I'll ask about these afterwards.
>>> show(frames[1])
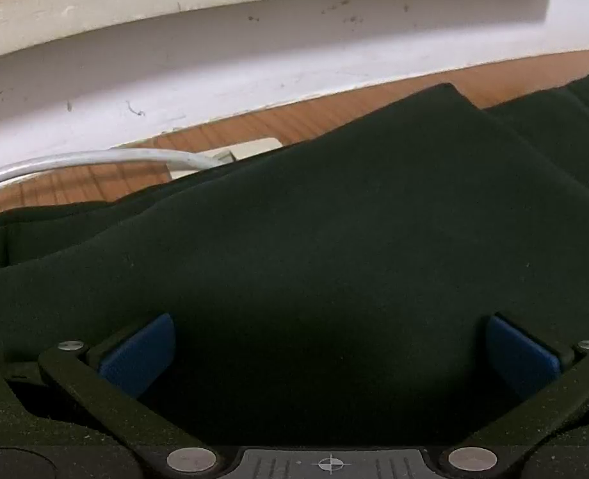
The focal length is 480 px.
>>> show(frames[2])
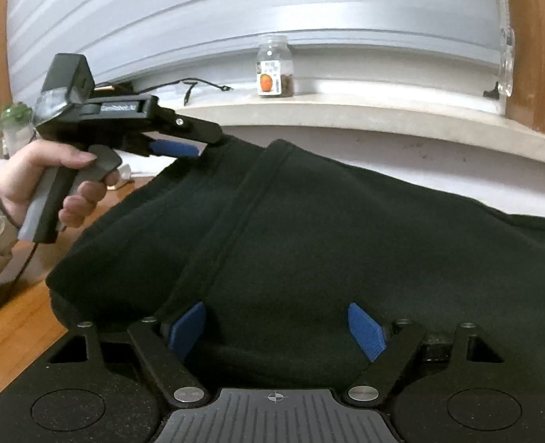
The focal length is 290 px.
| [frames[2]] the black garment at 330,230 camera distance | 19.8 centimetres. |
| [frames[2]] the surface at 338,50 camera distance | 35.6 centimetres. |
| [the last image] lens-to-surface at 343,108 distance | 27.9 centimetres. |
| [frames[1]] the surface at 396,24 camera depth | 32.7 centimetres. |
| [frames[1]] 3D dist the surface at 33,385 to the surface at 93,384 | 1.7 centimetres. |
